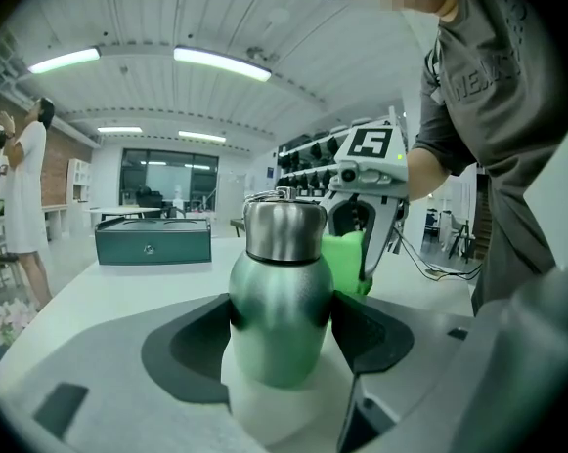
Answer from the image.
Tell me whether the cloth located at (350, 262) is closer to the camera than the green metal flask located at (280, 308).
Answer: no
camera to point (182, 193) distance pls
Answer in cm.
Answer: 447.2
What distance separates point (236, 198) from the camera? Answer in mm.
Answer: 5098
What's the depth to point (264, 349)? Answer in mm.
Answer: 91
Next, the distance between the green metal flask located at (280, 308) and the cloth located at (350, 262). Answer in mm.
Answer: 76
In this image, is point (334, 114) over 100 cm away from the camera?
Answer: yes
